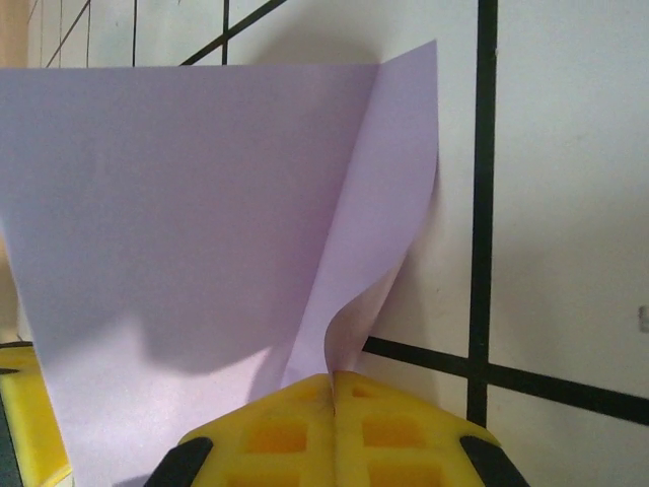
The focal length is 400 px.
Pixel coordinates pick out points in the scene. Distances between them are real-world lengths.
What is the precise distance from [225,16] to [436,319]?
0.441 ft

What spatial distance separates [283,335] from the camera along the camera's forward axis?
0.357 ft

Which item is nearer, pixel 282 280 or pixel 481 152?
pixel 481 152

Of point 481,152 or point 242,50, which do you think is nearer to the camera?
point 481,152

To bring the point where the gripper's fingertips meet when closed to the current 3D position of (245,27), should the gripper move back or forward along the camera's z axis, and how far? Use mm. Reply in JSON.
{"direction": "forward", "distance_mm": 45}

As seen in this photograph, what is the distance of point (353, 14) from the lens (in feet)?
0.334

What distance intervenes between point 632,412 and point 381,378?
0.047 m

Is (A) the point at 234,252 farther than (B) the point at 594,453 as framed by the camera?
Yes

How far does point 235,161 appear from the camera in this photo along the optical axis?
90 millimetres

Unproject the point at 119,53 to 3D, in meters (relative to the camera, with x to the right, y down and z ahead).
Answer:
(-0.123, -0.117, 0.239)

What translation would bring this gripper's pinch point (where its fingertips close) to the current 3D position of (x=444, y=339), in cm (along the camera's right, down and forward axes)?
(2.2, -1.6, -1.2)

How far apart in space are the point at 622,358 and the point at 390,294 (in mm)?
44

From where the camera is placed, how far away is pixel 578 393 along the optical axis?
0.210 ft

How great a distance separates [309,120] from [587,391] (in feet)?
0.251

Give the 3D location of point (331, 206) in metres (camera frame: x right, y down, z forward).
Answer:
(0.002, -0.011, 0.104)

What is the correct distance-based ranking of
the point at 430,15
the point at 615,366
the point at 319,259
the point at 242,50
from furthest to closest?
the point at 242,50
the point at 319,259
the point at 430,15
the point at 615,366

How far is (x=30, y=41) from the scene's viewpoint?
49.3 cm

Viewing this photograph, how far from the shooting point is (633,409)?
59 mm

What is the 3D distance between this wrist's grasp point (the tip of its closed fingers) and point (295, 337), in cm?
2.3

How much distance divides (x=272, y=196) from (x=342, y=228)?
20 millimetres

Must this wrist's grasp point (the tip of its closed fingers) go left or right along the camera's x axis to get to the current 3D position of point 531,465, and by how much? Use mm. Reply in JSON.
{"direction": "right", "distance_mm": 34}

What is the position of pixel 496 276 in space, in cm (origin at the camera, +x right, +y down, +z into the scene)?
(3.2, 0.5, 7.4)

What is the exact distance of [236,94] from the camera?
8.6 cm

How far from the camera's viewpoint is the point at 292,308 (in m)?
0.108

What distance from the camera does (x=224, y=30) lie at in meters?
0.149

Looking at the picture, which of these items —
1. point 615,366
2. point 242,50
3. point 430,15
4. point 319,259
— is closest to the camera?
point 615,366
